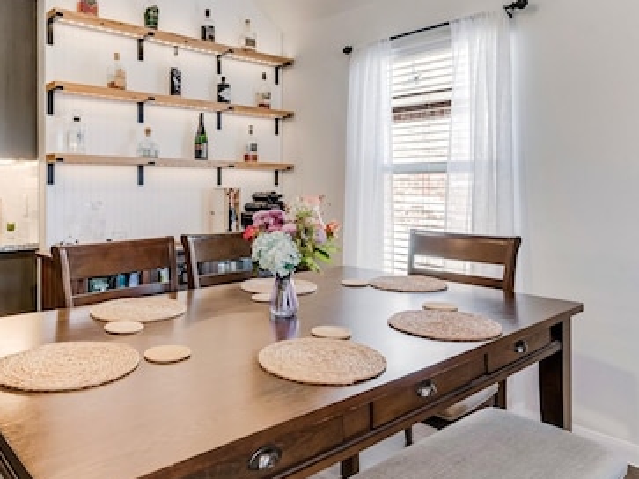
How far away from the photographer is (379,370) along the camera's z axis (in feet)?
3.92

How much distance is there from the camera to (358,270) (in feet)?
8.45

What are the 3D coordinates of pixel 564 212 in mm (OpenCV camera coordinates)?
(1199, -153, 2769)

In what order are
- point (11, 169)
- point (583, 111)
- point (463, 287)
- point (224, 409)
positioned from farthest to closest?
point (11, 169) > point (583, 111) > point (463, 287) > point (224, 409)

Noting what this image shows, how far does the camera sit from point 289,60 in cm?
385

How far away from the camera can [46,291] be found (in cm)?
266

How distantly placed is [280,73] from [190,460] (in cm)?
359

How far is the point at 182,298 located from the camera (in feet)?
5.91

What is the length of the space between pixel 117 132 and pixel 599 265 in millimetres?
2724

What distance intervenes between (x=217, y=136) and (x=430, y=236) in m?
1.83

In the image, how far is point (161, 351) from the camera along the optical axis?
1.24m

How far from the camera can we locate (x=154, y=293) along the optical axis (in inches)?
77.6

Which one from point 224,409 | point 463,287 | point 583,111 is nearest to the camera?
point 224,409

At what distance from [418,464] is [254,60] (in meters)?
3.10

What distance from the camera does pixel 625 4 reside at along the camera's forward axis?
2509mm

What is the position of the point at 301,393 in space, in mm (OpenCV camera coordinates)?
(-43, 304, 1066)

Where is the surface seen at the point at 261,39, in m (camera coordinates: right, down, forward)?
(-0.46, -1.55, 3.82)

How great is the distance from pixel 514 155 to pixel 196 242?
1.75m

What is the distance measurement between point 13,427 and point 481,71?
276cm

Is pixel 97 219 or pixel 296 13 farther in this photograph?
pixel 296 13

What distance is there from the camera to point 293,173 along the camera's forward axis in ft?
13.1

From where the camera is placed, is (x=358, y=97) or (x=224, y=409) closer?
(x=224, y=409)

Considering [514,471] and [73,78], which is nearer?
[514,471]
